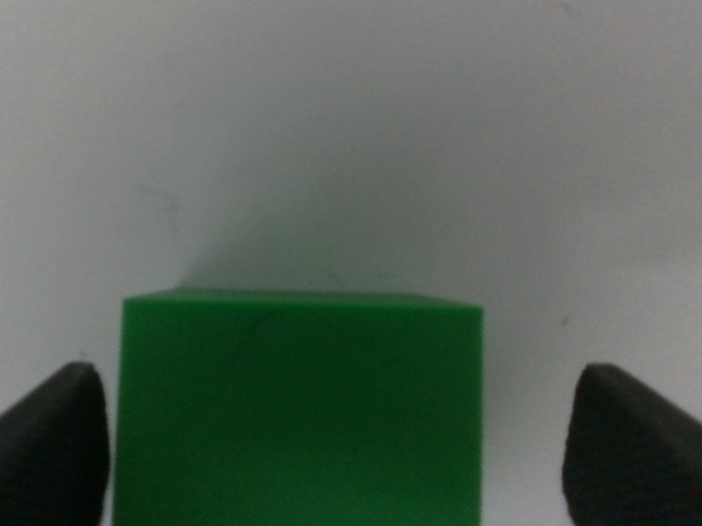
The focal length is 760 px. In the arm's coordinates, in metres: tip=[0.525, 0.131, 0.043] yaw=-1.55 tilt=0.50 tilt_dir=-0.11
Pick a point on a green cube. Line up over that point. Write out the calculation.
Green cube: at (304, 409)
Spot straight below the gripper: (330, 432)
Offset right in the picture ≈ -0.005 m
Offset up in the picture ≈ 0.005 m
Picture right, in the arm's axes = (cos(yaw), sin(yaw)) = (cos(-1.55), sin(-1.55)) = (0.021, -1.000)
Picture up, in the arm's axes = (-sin(yaw), cos(yaw)) = (1.000, 0.021)
Move = offset right × picture right + offset up × picture up = -0.005 × (0.021, -1.000) + 0.005 × (1.000, 0.021) = (0.005, 0.005) m
Goal = tip + move = (0.525, 0.131) + (0.005, 0.005) = (0.530, 0.136) m
Distance to move = √(0.005² + 0.005²) = 0.007 m
Already lined up (within 0.02 m)? 0.007 < 0.02, so yes
